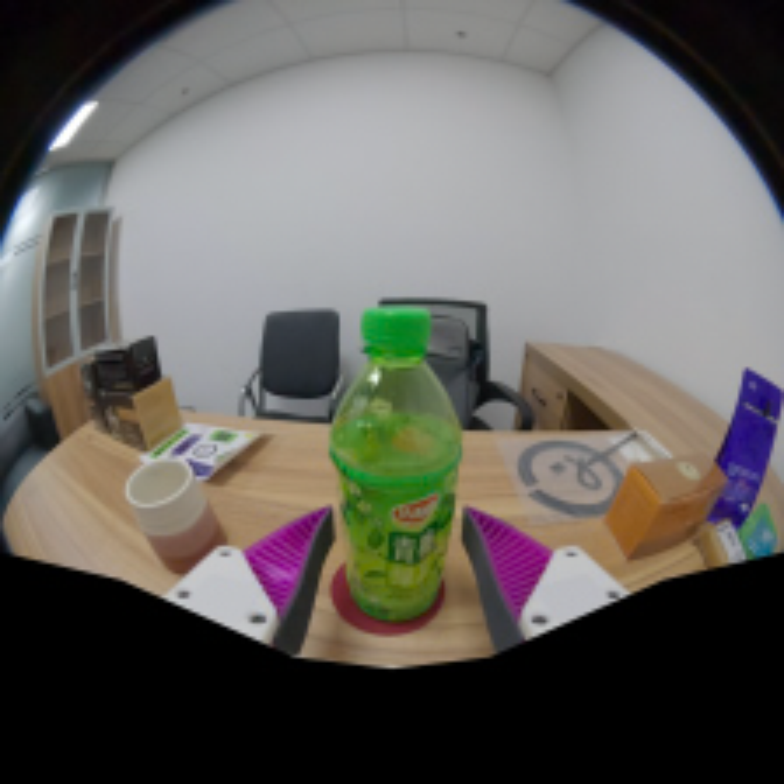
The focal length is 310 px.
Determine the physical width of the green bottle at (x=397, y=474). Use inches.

2.2 inches

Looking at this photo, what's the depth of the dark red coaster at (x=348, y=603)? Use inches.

7.3 inches

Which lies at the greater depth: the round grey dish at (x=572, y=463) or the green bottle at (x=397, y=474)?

The round grey dish

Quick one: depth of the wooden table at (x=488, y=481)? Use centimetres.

33.4 centimetres

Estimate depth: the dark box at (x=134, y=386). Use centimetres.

32.4 centimetres

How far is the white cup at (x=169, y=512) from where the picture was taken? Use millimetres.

167 millimetres

